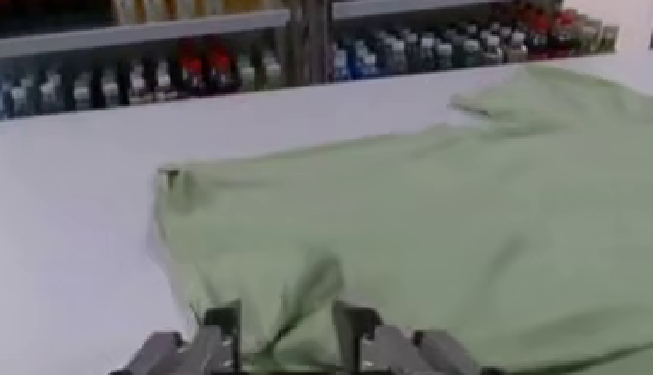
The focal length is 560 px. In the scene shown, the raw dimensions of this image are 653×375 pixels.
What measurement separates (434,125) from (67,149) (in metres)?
0.365

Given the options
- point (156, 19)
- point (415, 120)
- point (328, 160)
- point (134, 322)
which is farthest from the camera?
point (156, 19)

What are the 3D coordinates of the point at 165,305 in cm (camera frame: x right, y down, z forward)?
(-9.9, 7.2, 33.7)

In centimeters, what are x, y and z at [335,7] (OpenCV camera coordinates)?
(1.8, -46.2, 145.1)

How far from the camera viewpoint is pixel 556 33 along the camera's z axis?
166.1cm

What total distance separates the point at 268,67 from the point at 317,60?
156mm

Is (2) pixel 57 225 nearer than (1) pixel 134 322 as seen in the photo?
No

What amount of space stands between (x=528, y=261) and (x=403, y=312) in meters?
0.102

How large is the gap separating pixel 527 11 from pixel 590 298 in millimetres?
1601

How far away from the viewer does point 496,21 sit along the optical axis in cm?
178.7

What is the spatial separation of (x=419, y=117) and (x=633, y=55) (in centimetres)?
36.3

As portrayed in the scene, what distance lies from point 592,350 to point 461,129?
0.910ft

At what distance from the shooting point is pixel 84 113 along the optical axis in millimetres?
619

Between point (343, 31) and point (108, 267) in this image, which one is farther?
point (343, 31)

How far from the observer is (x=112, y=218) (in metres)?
0.424

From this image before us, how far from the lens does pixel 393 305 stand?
34.0 centimetres

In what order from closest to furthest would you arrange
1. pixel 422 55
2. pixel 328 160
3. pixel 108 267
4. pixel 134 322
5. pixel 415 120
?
1. pixel 134 322
2. pixel 108 267
3. pixel 328 160
4. pixel 415 120
5. pixel 422 55

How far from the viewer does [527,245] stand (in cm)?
39.9

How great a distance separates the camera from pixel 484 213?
1.415 ft

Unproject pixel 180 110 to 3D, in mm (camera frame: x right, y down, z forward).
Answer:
(-167, -88, 627)

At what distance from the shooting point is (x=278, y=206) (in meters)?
0.434

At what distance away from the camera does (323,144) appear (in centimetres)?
51.6
